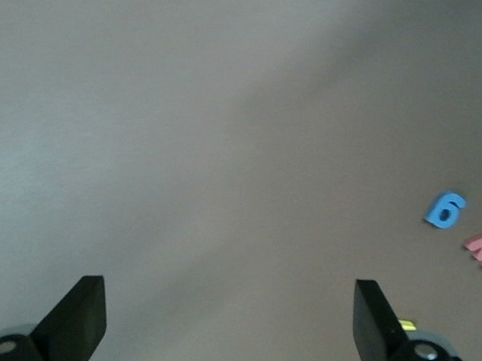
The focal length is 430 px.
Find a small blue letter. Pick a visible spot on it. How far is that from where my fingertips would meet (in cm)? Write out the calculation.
Where the fingertips would meet: at (230, 300), depth ≈ 16.4 cm
Small blue letter: at (444, 212), depth ≈ 37.6 cm
Ahead = object depth - fingertip depth = 37.6 - 16.4 = 21.2 cm
Right of the fingertips ≈ 17.7 cm
Down from the fingertips ≈ 0.2 cm
Total distance = sqrt(ahead^2 + right^2 + down^2) = sqrt(21.2^2 + 17.7^2 + 0.2^2) = 27.6 cm
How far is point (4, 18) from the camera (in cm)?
31.4
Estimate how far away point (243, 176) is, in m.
0.353
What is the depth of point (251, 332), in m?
0.382
